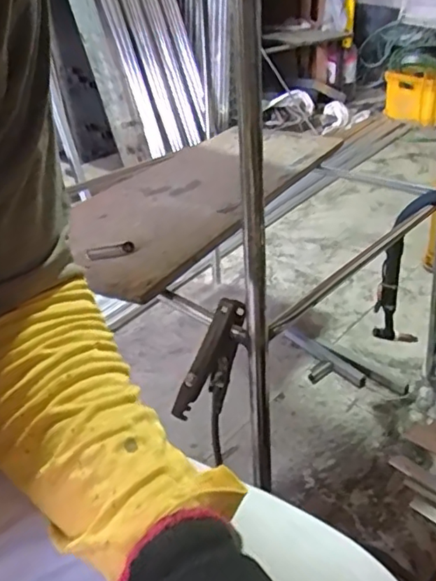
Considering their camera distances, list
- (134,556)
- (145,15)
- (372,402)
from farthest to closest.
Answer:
1. (145,15)
2. (372,402)
3. (134,556)

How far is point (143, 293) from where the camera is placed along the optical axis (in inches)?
29.00

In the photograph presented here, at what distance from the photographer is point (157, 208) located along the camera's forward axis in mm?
984

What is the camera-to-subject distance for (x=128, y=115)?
2559 millimetres

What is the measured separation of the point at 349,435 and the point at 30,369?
3.000 feet

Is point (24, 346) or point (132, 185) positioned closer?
point (24, 346)

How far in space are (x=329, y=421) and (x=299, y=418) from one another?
62mm

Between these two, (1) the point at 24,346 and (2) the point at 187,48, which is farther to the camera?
(2) the point at 187,48

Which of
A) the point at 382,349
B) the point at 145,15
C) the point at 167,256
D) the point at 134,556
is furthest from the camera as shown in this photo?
the point at 145,15

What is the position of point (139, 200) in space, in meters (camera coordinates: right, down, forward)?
(-0.143, -0.165, 1.009)

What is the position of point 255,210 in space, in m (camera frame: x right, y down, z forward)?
(0.041, -0.087, 0.595)

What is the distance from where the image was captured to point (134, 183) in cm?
106.5

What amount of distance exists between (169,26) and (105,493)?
2668 millimetres

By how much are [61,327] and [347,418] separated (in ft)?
3.055

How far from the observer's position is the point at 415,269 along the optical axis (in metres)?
1.674

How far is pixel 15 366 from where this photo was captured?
33.1 centimetres

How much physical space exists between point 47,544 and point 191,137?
242.6 centimetres

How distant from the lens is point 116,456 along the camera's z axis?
11.60 inches

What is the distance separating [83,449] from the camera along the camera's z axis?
0.297 m

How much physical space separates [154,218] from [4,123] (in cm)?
67.9

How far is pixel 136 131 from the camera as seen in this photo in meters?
2.568

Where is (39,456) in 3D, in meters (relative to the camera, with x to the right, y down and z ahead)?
(-0.095, 0.087, 0.309)

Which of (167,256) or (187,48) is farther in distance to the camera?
(187,48)
